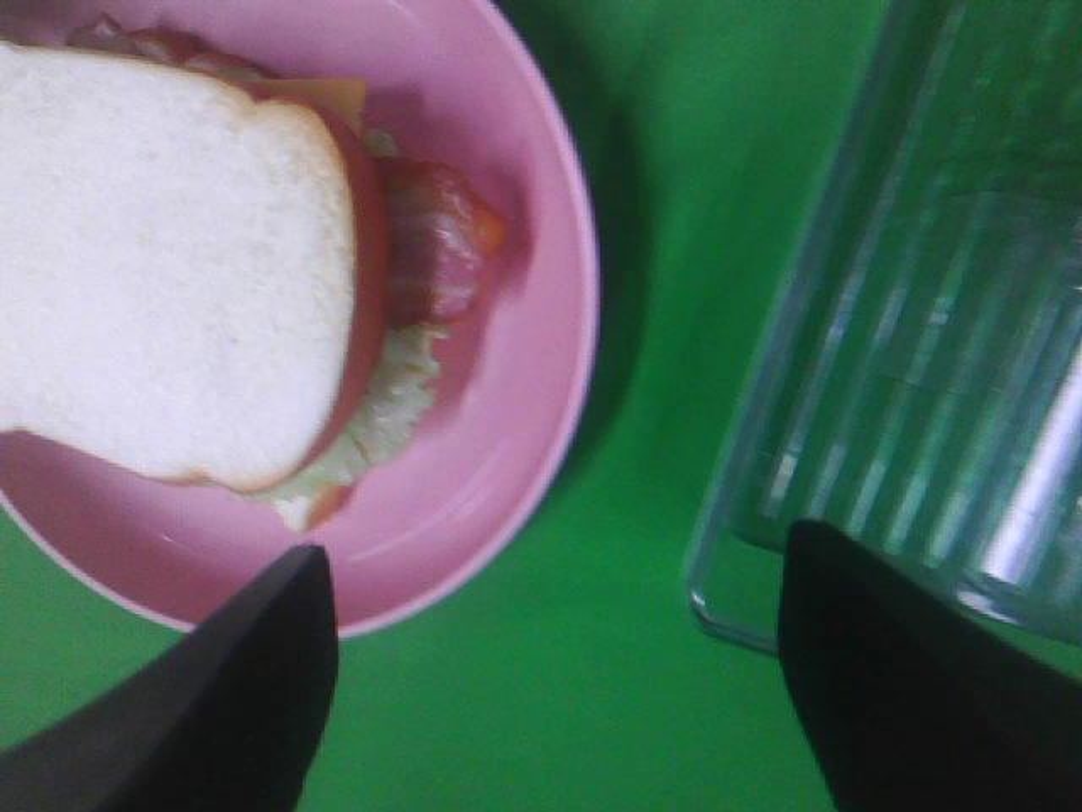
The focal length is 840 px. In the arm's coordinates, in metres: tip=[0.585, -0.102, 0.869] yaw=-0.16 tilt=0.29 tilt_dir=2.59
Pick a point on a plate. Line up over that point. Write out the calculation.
Plate: pixel (460, 92)
Where the gripper would land: (649, 376)
Gap right in the picture ~ -0.055 m
Gap up in the picture ~ 0.077 m
Picture right, in the arm's axes = (cos(yaw), sin(yaw)) = (cos(-0.16), sin(-0.16)) = (0.987, -0.159)
Picture up, in the arm's axes = (-sin(yaw), cos(yaw)) = (0.159, 0.987)
Move = gap right * picture right + gap up * picture up = -0.055 * (0.987, -0.159) + 0.077 * (0.159, 0.987) = (-0.042, 0.085) m
Target = tip + move = (0.585, -0.102) + (-0.042, 0.085) = (0.543, -0.017) m
Distance to move = sqrt((-0.042)**2 + 0.085**2) = 0.095 m
Lined up to begin with (within 0.02 m)? 0.095 >= 0.02, so no
